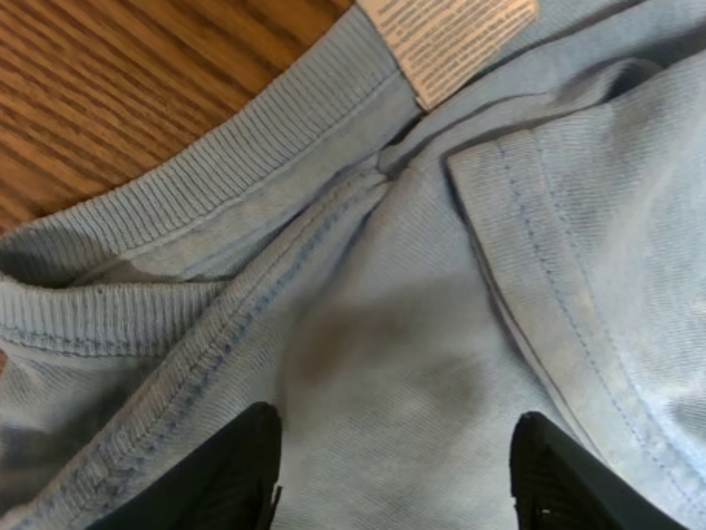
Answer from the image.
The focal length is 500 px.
Does the hand have to go higher or lower in its camera image to point at the tan neck label? Reply in plain English.
Answer: In the camera picture, the jaws need to travel toward the tan neck label by going up.
left or right for the denim
Reply in plain English.
Answer: Horizontally, the denim is offset from the gripper to the right.
How far must I push the gripper forward so the fingertips line up with the tan neck label? A rough figure will do. Reply in plain English.
Answer: The fingertips would draw level with the tan neck label after a forward move of 4 centimetres.
How far sideways must you move the gripper to be aligned with the tan neck label? A rough figure will do. Reply in plain English.
Answer: To be in line with the tan neck label, the fingertips should slide 1 centimetre right.
